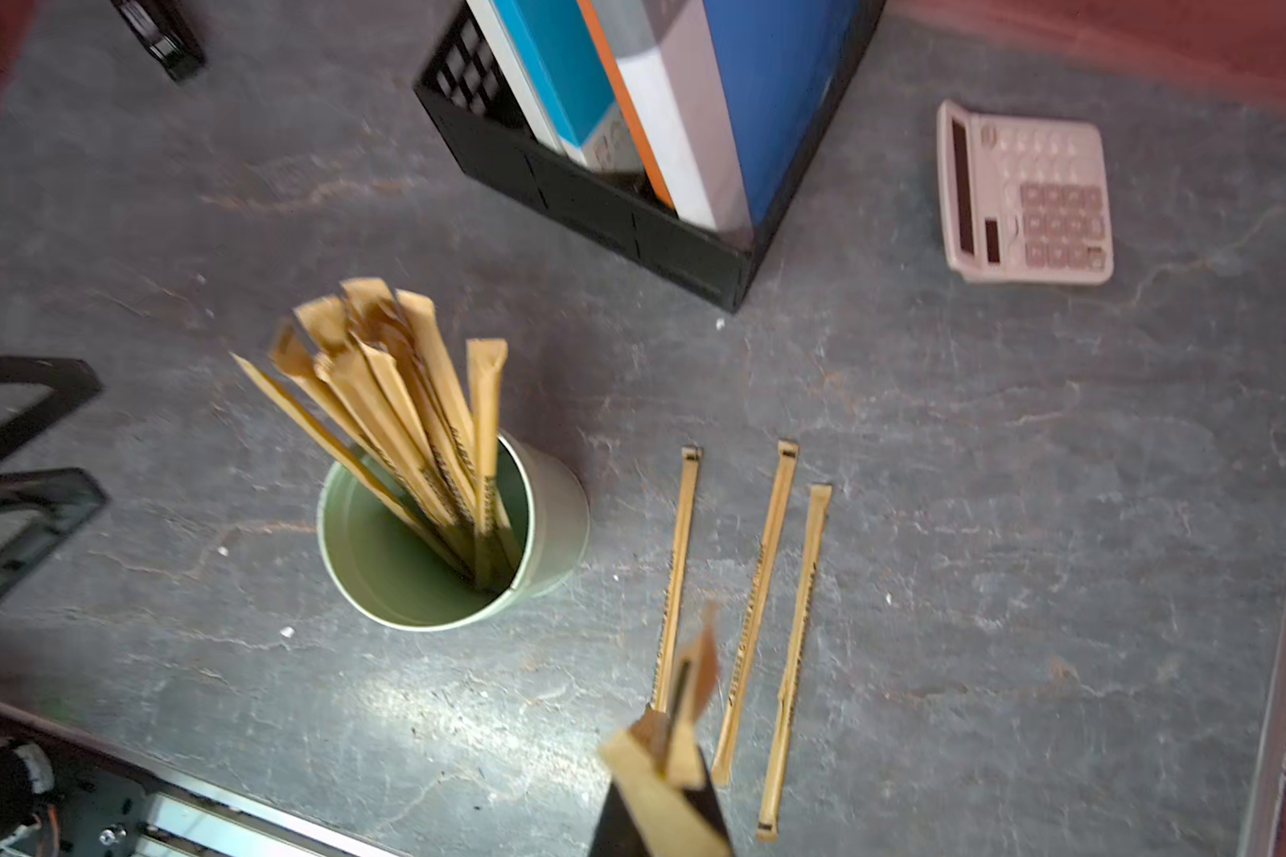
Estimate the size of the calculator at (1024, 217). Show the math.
True span ≈ 12.1 cm
Edge pixels: (1023, 281), (1026, 118)
Apparent span = √((1026 - 1023)² + (281 - 118)²) = 163 px
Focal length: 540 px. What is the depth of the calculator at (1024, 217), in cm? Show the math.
Distance from the camera = focal length · true span / apparent span = 540 · 12.1 / 163 = 40.1 cm
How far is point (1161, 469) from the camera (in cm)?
40.9
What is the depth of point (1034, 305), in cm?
42.5
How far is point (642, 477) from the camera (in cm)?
41.9
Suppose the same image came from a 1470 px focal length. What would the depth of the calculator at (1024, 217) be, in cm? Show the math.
Distance from the camera = focal length · true span / apparent span = 1470 · 12.1 / 163 = 109.1 cm
